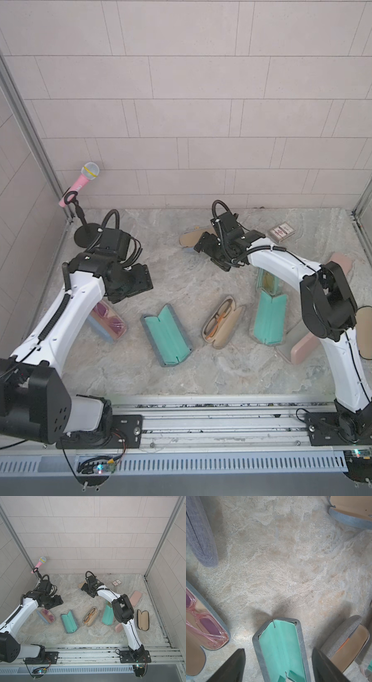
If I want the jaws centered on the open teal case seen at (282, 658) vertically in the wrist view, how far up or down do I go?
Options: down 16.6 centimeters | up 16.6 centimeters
down 16.6 centimeters
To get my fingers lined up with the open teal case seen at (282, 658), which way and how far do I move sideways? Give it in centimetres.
right 0.9 centimeters
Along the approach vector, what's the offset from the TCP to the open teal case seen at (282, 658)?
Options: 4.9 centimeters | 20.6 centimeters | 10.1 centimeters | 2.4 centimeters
10.1 centimeters
